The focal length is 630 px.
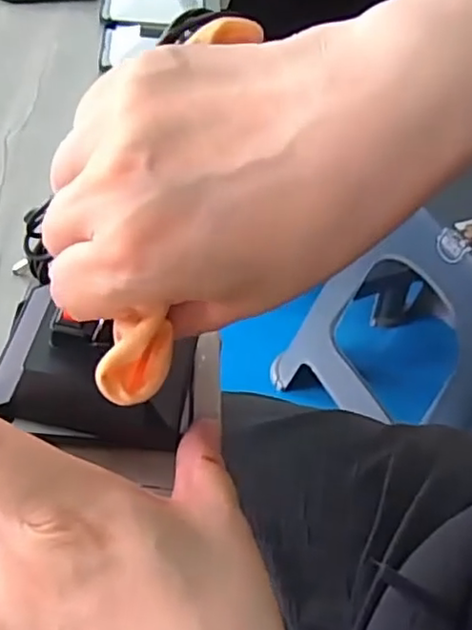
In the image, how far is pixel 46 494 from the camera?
17.1 cm

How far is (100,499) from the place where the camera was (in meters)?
0.176

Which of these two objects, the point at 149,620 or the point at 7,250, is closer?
the point at 149,620

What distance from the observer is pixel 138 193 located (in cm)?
16.0

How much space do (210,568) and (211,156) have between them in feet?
0.368

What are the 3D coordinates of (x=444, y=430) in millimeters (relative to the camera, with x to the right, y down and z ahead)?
(144, 81, 480)

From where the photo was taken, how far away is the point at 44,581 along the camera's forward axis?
0.551 ft

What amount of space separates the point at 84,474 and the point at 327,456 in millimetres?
293

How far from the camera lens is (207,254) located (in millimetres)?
163

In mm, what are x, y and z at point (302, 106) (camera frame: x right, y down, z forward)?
(16, -54, 165)

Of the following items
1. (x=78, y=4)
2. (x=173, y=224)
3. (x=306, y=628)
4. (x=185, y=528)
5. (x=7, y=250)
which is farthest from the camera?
(x=78, y=4)

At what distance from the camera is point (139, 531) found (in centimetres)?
17.5

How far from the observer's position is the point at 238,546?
191mm

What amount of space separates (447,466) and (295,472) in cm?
9.4

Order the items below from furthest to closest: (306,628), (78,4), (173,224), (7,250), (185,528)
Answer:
1. (78,4)
2. (306,628)
3. (7,250)
4. (185,528)
5. (173,224)

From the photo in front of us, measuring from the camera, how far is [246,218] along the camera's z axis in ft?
0.536

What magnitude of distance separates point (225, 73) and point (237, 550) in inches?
5.34

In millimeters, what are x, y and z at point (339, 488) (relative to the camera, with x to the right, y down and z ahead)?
(66, 113, 438)

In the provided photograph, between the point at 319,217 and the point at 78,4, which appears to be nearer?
the point at 319,217

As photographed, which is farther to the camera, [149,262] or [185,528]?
[185,528]

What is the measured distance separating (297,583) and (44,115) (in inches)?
13.49

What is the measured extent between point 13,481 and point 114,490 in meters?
0.029

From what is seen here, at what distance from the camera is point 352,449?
17.85 inches
